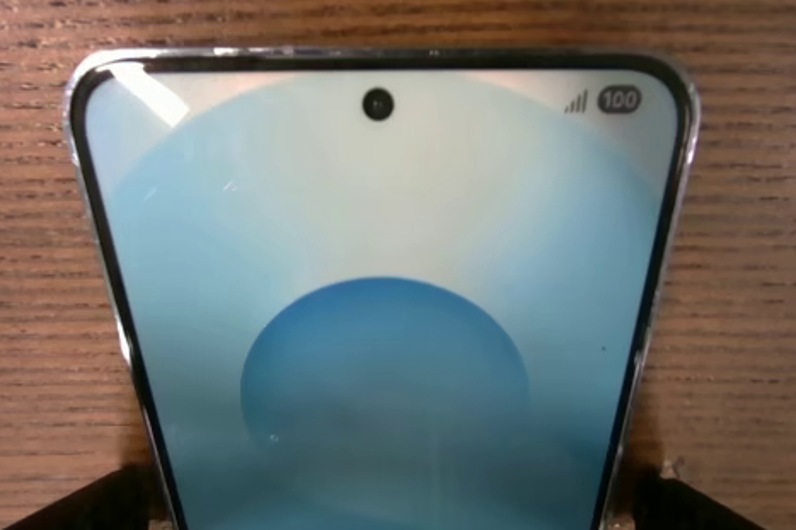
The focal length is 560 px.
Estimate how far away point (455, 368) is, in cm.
7.8
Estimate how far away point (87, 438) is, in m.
0.09
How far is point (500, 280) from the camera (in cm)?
7.1
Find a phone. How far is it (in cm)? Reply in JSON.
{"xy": [386, 213], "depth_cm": 6.8}
